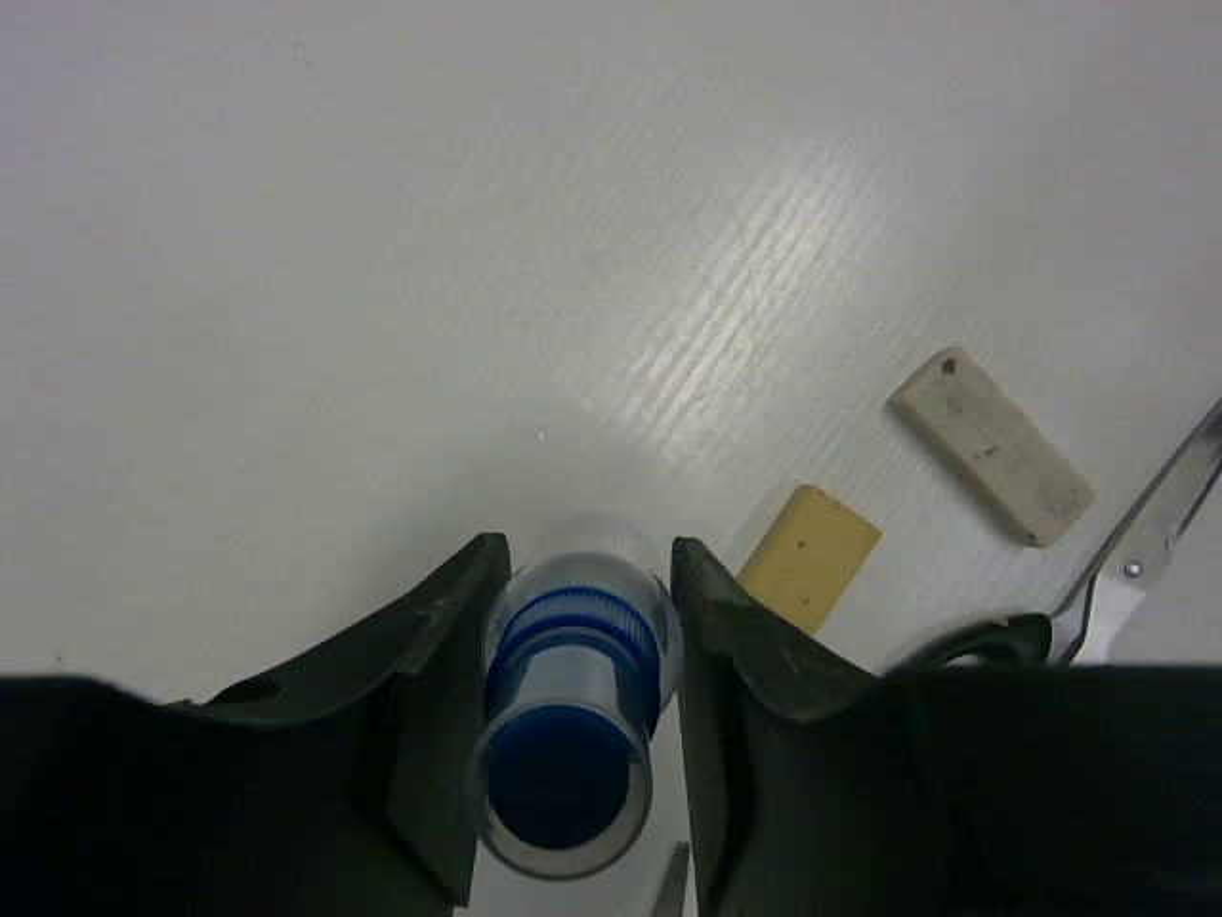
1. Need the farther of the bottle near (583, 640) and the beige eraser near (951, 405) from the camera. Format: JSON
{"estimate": "beige eraser"}
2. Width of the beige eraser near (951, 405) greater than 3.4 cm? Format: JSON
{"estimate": false}
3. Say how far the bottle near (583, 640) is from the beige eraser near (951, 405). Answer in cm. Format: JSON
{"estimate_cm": 12.7}
